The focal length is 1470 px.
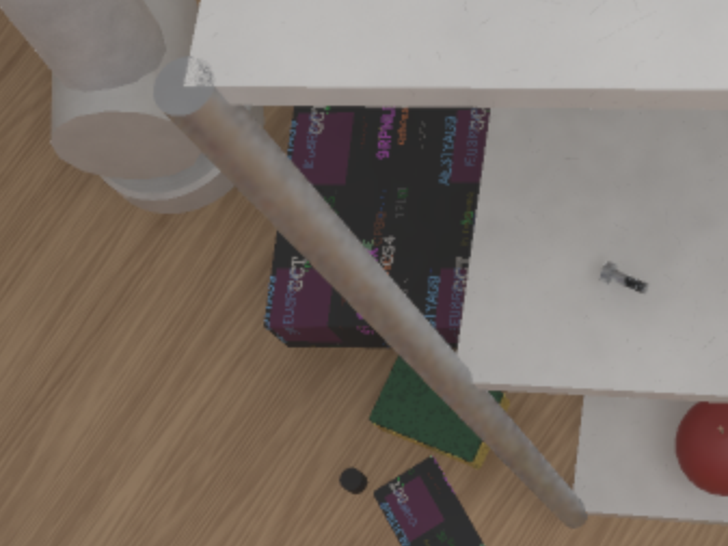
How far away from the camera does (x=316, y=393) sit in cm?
114.4

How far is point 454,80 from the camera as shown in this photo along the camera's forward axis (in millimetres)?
450

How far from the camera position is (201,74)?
480mm

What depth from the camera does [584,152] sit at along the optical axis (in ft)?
2.557

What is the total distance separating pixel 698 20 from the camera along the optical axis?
431mm
